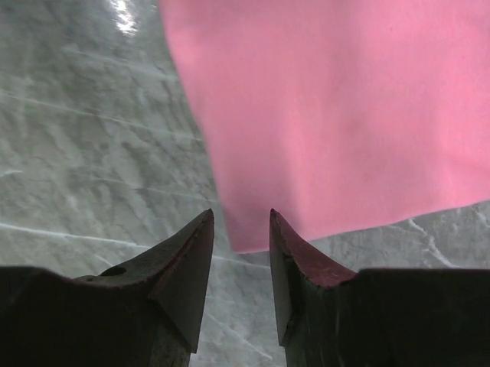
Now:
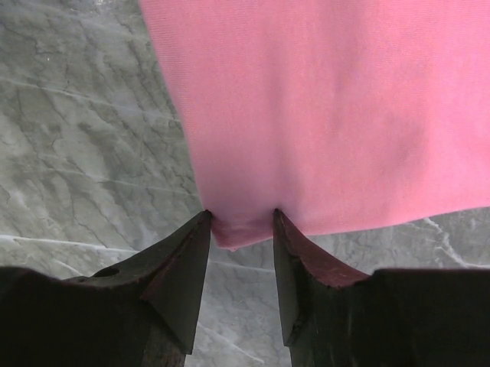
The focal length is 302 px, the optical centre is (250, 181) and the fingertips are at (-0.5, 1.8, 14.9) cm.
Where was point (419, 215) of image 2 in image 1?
[401, 216]
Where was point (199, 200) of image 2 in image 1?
[214, 205]
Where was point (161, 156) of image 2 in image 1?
[185, 168]
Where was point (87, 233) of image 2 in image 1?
[123, 232]
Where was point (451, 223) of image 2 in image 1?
[435, 227]
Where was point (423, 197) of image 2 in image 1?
[403, 200]
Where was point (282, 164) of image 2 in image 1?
[284, 174]
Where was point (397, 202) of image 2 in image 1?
[381, 206]
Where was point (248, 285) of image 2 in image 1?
[256, 282]
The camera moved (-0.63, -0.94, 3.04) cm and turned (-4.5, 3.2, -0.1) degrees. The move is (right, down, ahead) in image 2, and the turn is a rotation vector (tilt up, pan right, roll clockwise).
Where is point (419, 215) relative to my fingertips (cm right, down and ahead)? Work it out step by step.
Same point in image 1: (401, 216)
Lens distortion: small
With the camera's turn undone = (401, 216) rotated by (4.5, -3.2, 0.1) degrees = (380, 192)
Parallax in x = 380 - 419 = -39 px
Pixels from centre = 380 - 250 = 130 px
Depth = (focal length × move right - pixels from centre × move ahead) / parallax = (302 × (-0.63) - 130 × 3.04) / (-39) = (-190.26 - 395.2) / (-39) = -585.46 / (-39) = 15.0 cm
Right of the camera = (x - centre x) × depth / focal length = (419 - 250) × 15.0 / 302 = 8.4 cm
Down from the camera = (y - centre y) × depth / focal length = (215 - 181) × 15.0 / 302 = 1.7 cm
Offset = (right, down, depth) - fingertips = (8.4, 1.7, 15.0) - (-0.5, 1.8, 14.9) = (8.9, -0.1, 0.1) cm
Would closing now pinch that exact spot? no
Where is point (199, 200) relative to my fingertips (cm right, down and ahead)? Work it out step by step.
Same point in image 1: (214, 205)
Lens distortion: small
With the camera's turn undone = (214, 205) rotated by (4.5, -3.2, 0.1) degrees = (197, 181)
Parallax in y = 181 - 200 = -19 px
Pixels from centre = 181 - 181 = 0 px
Depth = (focal length × move down - pixels from centre × move ahead) / parallax = (302 × (-0.94) - 0 × 3.04) / (-19) = (-283.88 - 0) / (-19) = -283.88 / (-19) = 14.9 cm
Right of the camera = (x - centre x) × depth / focal length = (199 - 250) × 14.9 / 302 = -2.5 cm
Down from the camera = (y - centre y) × depth / focal length = (200 - 181) × 14.9 / 302 = 0.9 cm
Offset = (right, down, depth) - fingertips = (-2.5, 0.9, 14.9) - (-0.5, 1.8, 14.9) = (-2.0, -0.9, 0.0) cm
Would closing now pinch that exact spot? maybe
